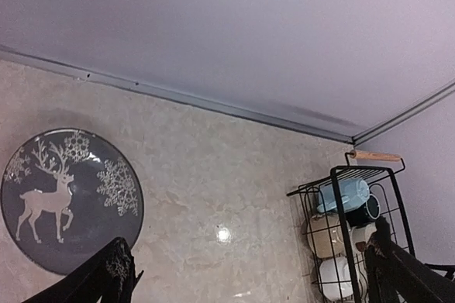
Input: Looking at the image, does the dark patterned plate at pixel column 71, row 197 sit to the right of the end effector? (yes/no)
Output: no
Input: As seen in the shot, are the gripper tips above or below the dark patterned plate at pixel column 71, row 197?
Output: Below.
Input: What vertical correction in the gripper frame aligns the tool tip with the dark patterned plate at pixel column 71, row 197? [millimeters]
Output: Down by 157 mm.
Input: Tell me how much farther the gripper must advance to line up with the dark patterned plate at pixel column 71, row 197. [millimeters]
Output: Approximately 179 mm.
